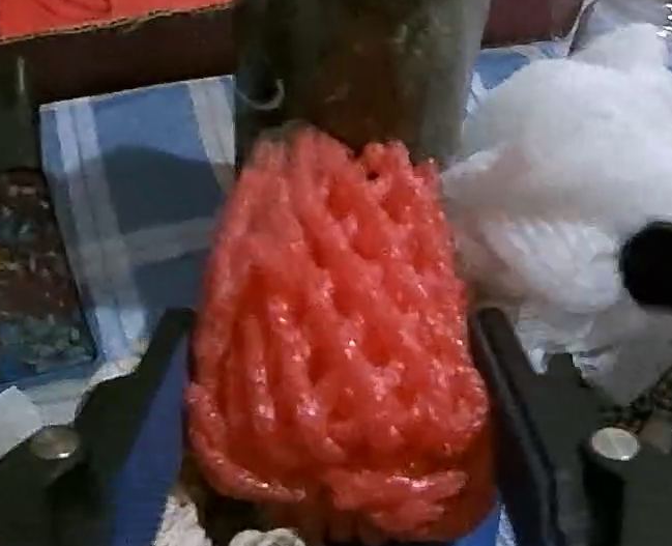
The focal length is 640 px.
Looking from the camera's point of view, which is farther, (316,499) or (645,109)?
(645,109)

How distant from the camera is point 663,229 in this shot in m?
0.113

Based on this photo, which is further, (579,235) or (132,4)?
(132,4)

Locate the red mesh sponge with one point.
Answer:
(331,345)

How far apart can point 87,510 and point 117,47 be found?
16.2 centimetres

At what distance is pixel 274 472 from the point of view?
0.099m

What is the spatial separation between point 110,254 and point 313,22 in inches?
3.80

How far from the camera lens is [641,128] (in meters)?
0.122

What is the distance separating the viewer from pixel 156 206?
0.621 ft

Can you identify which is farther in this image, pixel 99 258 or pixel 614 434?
pixel 99 258

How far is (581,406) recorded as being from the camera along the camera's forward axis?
9.0 centimetres

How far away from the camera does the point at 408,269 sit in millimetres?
107

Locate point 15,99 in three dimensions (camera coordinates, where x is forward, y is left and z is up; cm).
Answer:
(11.5, 6.6, 3.3)

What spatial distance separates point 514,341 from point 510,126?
52mm

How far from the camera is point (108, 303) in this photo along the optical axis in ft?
0.539

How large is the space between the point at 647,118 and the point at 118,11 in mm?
229

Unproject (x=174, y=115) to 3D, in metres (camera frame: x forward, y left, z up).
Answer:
(0.207, 0.055, 0.052)

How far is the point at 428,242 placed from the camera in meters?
0.114
